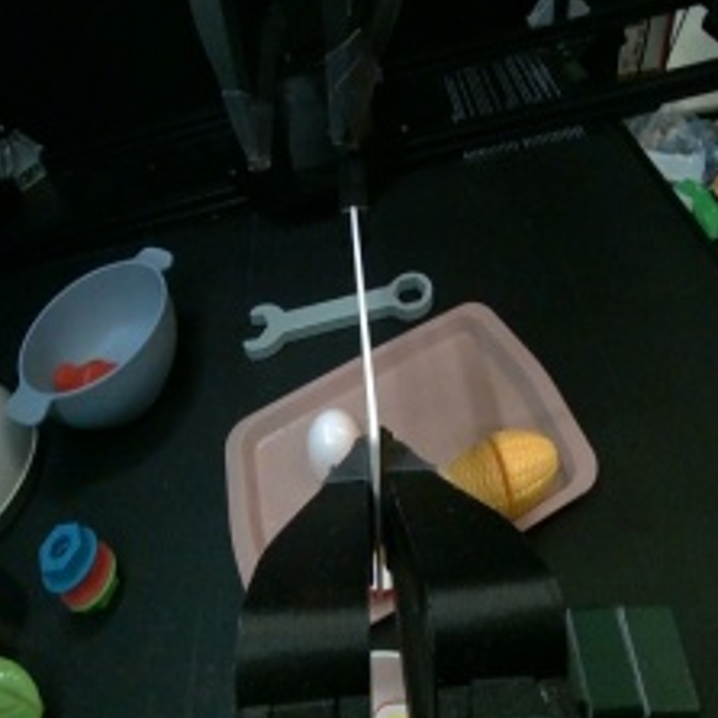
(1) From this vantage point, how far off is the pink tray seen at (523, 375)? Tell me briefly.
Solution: Roughly 0.368 m.
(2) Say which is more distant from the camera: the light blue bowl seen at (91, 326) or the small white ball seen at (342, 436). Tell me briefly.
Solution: the light blue bowl
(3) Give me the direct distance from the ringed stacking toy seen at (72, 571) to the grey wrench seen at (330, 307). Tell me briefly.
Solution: 0.244 m or so.
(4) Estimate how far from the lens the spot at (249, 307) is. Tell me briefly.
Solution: It's roughly 0.475 m from the lens.
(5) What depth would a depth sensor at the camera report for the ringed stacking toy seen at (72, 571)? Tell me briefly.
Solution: Close to 0.305 m.
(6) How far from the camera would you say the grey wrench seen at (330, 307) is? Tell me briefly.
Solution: Close to 0.445 m.
